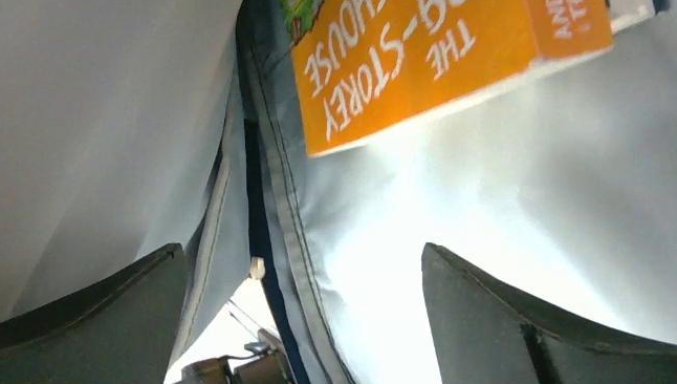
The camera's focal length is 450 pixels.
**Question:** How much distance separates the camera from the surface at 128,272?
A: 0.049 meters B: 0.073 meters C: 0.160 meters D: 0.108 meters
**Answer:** D

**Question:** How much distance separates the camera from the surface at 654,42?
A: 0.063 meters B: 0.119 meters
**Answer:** B

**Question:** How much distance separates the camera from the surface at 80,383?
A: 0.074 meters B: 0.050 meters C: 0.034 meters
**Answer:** A

